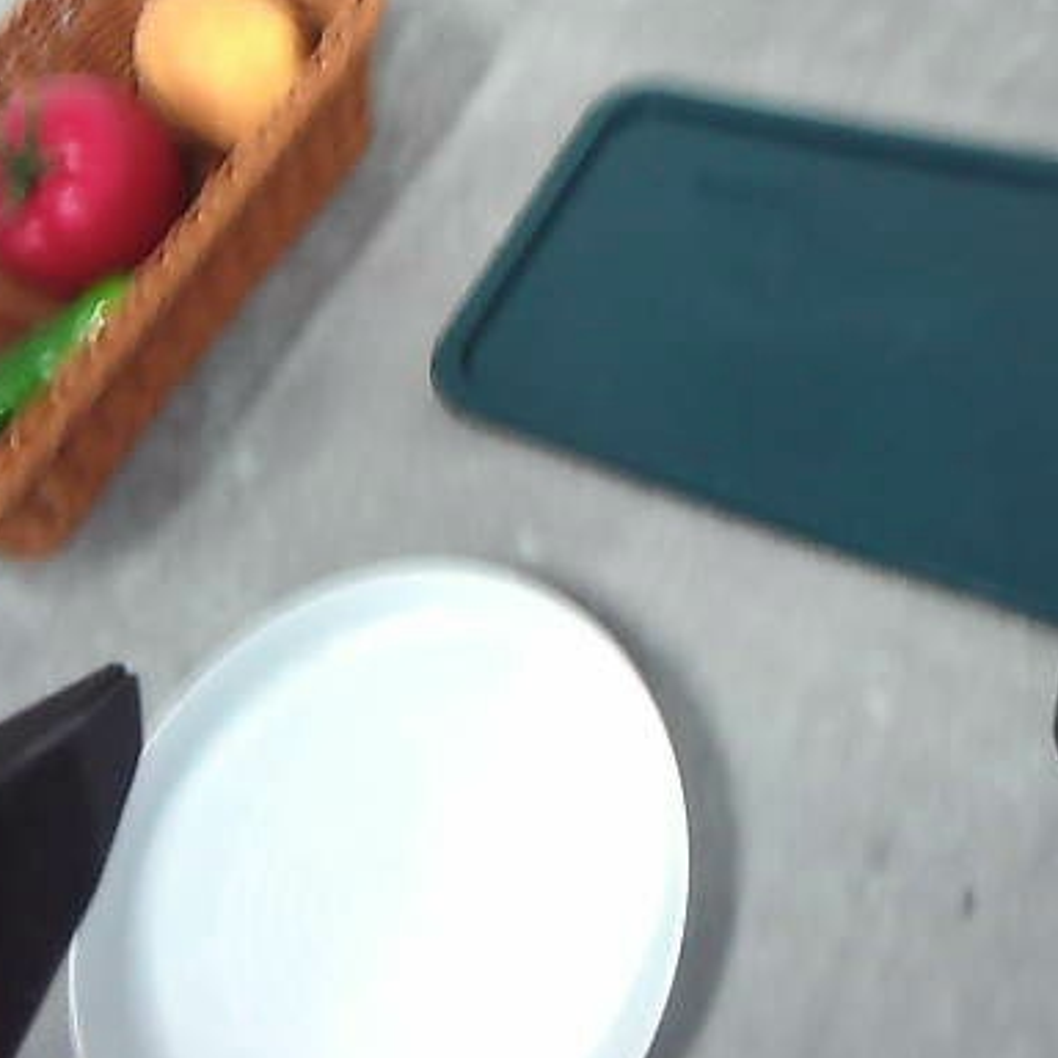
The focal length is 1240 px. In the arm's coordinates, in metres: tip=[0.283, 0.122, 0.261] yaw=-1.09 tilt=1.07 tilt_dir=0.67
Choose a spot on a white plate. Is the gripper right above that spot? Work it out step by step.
White plate: pixel (400, 849)
Going straight down, the gripper lands: below the picture
Error right in the picture ≈ -0.135 m
Error up in the picture ≈ 0.070 m
Picture right, in the arm's axes = (cos(yaw), sin(yaw)) = (cos(-1.09), sin(-1.09)) = (0.462, -0.887)
Picture up, in the arm's axes = (-sin(yaw), cos(yaw)) = (0.887, 0.462)
Move = error right · picture right + error up · picture up = -0.135 · (0.462, -0.887) + 0.070 · (0.887, 0.462) = (0.000, 0.152) m
Target = tip + move = (0.283, 0.122) + (0.000, 0.152) = (0.283, 0.274) m
Distance to move = √(0.000² + 0.152²) = 0.152 m
Lined up (within 0.02 m)? 0.152 ≥ 0.02, so no
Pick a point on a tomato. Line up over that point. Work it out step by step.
Tomato: pixel (75, 194)
Going straight down, the gripper lands: below the picture
Error right in the picture ≈ -0.257 m
Error up in the picture ≈ 0.303 m
Picture right, in the arm's axes = (cos(yaw), sin(yaw)) = (cos(-1.09), sin(-1.09)) = (0.462, -0.887)
Picture up, in the arm's axes = (-sin(yaw), cos(yaw)) = (0.887, 0.462)
Move = error right · picture right + error up · picture up = -0.257 · (0.462, -0.887) + 0.303 · (0.887, 0.462) = (0.150, 0.368) m
Target = tip + move = (0.283, 0.122) + (0.150, 0.368) = (0.433, 0.490) m
Distance to move = √(0.150² + 0.368²) = 0.397 m
Already lined up (within 0.02 m)? 0.397 ≥ 0.02, so no
